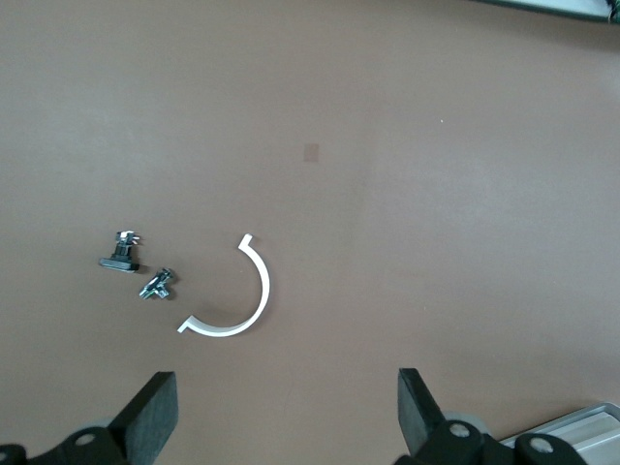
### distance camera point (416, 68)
Approx. 59.9 centimetres.

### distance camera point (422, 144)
Approx. 60.6 centimetres.

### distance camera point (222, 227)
Approx. 61.9 centimetres.

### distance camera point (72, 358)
Approx. 63.5 centimetres.

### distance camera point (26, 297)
Approx. 63.1 centimetres.

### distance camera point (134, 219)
Approx. 62.1 centimetres.

